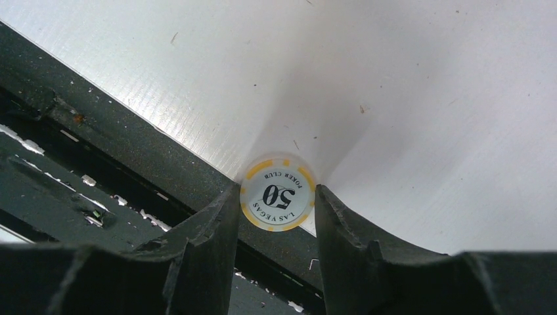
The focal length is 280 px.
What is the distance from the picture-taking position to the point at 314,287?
0.619 feet

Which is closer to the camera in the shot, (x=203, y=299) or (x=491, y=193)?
(x=203, y=299)

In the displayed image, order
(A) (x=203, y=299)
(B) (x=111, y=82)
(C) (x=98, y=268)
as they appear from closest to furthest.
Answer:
1. (C) (x=98, y=268)
2. (A) (x=203, y=299)
3. (B) (x=111, y=82)

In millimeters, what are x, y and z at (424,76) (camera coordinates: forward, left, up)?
(139, -71, 40)

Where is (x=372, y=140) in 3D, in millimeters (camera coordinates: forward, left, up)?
(146, -48, 9)

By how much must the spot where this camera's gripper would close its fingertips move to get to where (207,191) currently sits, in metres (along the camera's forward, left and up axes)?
(0.017, 0.041, -0.003)

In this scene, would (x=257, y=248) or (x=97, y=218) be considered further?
(x=257, y=248)

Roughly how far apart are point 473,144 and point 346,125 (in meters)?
0.071

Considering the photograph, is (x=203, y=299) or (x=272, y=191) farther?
(x=272, y=191)

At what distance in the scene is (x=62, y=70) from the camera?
0.145 m

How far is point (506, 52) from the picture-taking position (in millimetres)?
138

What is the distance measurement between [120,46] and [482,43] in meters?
0.172

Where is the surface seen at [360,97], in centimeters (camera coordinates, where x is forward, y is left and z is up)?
(14.0, -3.9, 3.0)

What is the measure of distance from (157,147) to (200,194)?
3.6 centimetres

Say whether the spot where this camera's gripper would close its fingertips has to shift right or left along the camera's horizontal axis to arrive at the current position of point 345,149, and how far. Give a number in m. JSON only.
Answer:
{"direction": "right", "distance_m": 0.035}

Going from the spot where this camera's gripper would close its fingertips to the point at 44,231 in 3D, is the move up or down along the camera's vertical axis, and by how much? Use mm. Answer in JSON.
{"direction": "down", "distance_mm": 22}

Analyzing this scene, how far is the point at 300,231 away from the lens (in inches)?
6.95

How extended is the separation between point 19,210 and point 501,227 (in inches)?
10.45

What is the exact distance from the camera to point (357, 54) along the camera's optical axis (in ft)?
0.443

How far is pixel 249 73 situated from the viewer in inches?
5.30

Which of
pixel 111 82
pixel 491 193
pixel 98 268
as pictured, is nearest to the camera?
pixel 98 268

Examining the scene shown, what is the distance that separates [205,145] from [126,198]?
2.05 inches

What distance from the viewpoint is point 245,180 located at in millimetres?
146

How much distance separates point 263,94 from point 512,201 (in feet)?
0.503

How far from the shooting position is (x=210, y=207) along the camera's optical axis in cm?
10.7

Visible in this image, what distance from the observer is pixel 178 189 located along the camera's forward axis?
0.166 m

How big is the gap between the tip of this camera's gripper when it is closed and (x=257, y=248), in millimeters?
51
